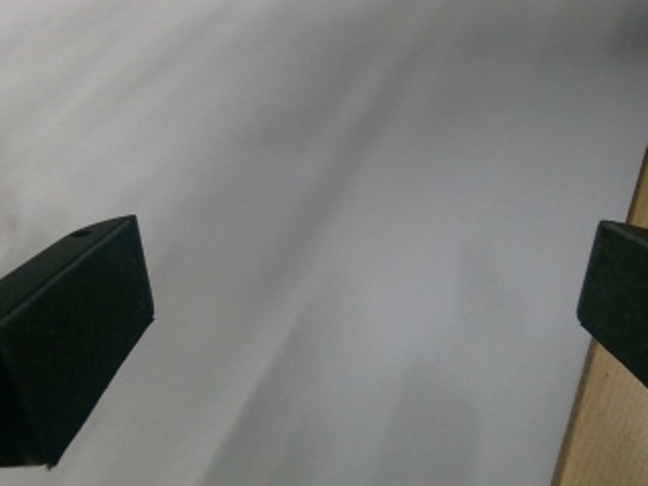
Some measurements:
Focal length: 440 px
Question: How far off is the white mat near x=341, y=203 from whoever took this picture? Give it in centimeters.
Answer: approx. 16.9 cm

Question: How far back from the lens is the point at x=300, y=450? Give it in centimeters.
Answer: approx. 12.1 cm

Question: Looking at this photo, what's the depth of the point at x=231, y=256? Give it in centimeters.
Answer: approx. 16.1 cm

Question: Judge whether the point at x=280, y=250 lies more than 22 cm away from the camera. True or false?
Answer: false

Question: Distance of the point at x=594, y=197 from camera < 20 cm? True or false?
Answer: true

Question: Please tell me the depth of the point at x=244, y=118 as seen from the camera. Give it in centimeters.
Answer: approx. 20.5 cm

